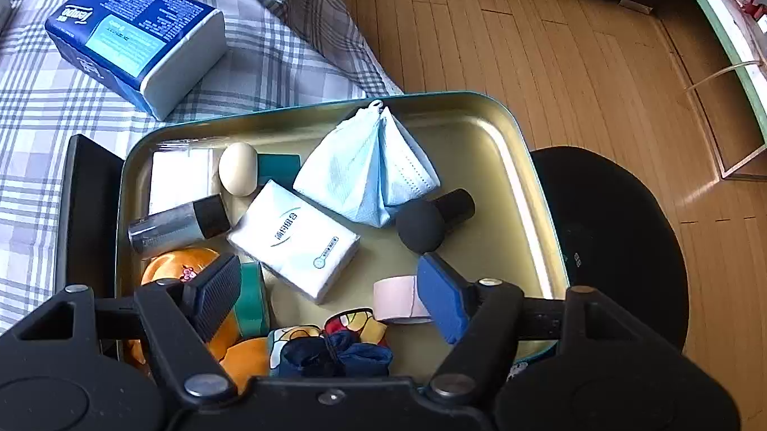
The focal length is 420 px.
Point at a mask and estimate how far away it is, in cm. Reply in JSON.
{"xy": [366, 166], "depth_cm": 28.2}
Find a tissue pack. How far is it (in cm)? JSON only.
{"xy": [138, 37], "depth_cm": 30.4}
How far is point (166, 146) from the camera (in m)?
0.301
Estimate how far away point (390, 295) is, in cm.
23.4
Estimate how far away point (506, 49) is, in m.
0.929
